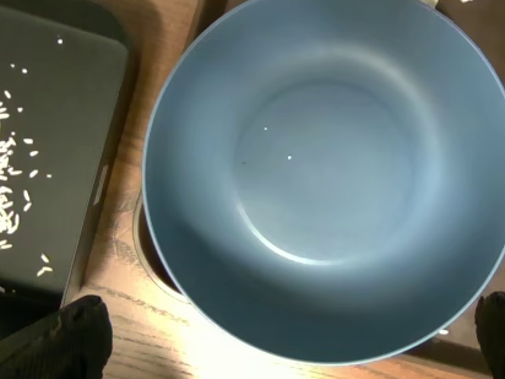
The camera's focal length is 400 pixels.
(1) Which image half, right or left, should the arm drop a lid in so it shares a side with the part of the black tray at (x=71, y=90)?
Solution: left
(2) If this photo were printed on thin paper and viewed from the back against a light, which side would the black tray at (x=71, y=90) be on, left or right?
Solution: right
